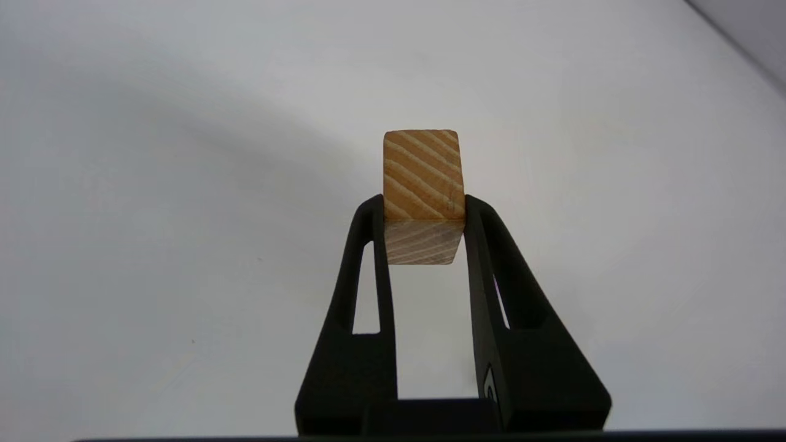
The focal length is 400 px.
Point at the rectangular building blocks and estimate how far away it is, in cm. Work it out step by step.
Location: (423, 193)
Opposite edges: (383, 198), (464, 195)
Size in the image = √((464 - 383)² + (198 - 195)²) = 81 px
Real size ≈ 2.5 cm
Depth = focal length × real size / size in the image = 400 × 2.5 / 81 = 12.3 cm
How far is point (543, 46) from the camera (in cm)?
30.7
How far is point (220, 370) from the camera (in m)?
0.31
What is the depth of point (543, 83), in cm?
31.4
